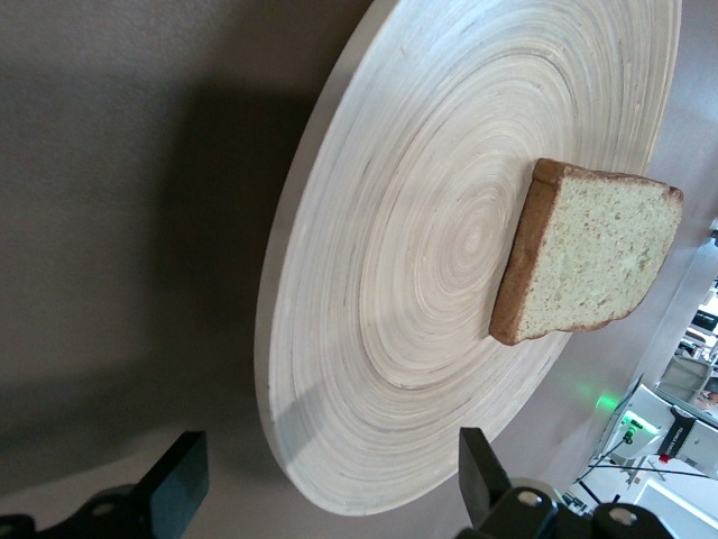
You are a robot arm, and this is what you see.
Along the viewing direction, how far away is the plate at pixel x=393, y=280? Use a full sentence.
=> In camera coordinates, the plate at pixel x=393, y=280 has a depth of 20 cm.
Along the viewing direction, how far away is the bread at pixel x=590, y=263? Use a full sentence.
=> In camera coordinates, the bread at pixel x=590, y=263 has a depth of 28 cm.
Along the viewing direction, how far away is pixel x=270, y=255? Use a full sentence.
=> In camera coordinates, pixel x=270, y=255 has a depth of 12 cm.
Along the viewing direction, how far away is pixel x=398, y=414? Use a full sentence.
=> In camera coordinates, pixel x=398, y=414 has a depth of 24 cm.
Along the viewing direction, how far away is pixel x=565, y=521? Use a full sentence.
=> In camera coordinates, pixel x=565, y=521 has a depth of 10 cm.
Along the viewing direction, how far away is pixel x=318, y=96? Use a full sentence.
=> In camera coordinates, pixel x=318, y=96 has a depth of 15 cm.
